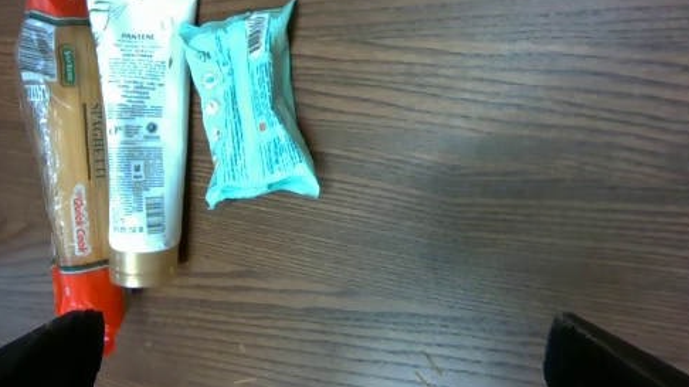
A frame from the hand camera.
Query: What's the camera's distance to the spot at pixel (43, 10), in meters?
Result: 0.287
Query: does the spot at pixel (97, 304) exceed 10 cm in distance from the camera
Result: Yes.
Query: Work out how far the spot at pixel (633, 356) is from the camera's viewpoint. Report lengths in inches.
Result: 3.0
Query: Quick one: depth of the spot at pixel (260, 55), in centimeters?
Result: 28.1
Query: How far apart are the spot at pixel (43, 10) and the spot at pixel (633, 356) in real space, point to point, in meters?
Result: 0.356
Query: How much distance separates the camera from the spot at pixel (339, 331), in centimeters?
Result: 32.2
